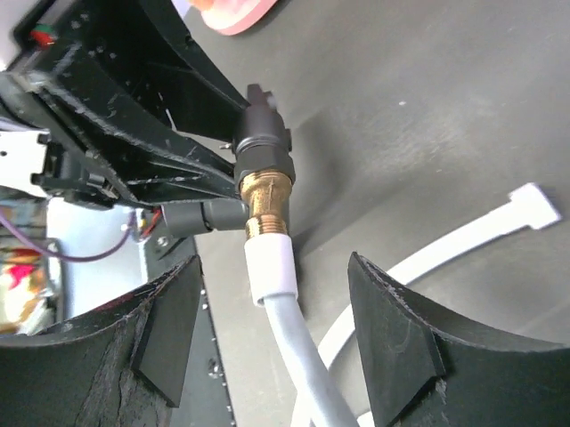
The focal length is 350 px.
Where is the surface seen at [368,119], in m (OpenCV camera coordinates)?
(0.068, -0.079, 0.285)

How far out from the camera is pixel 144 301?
3.71 inches

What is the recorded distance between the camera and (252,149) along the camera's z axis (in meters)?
0.172

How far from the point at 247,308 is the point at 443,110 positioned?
0.249m

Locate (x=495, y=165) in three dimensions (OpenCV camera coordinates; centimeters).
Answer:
(13.1, -3.2, 21.5)

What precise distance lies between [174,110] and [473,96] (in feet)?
0.640

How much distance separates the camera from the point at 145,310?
0.303 ft

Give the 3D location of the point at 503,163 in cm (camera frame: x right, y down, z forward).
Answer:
(13.4, -3.3, 21.2)

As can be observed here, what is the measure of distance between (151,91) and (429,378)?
7.71 inches

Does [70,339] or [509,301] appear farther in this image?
[509,301]

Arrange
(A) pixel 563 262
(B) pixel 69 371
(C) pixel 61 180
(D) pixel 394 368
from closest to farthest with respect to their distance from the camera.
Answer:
1. (B) pixel 69 371
2. (D) pixel 394 368
3. (A) pixel 563 262
4. (C) pixel 61 180

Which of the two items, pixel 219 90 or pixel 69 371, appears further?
pixel 219 90

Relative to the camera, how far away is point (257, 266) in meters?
0.153

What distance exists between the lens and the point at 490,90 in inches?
8.80

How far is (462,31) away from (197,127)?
19.6cm

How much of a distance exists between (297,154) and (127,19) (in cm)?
19.5

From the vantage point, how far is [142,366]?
88 mm

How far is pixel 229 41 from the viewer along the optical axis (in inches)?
17.65

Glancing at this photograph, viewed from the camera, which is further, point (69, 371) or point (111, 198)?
point (111, 198)

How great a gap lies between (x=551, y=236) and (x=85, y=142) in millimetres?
244

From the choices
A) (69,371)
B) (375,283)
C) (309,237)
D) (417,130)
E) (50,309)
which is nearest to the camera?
(69,371)

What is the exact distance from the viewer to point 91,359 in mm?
68

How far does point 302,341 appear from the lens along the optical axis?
0.134m
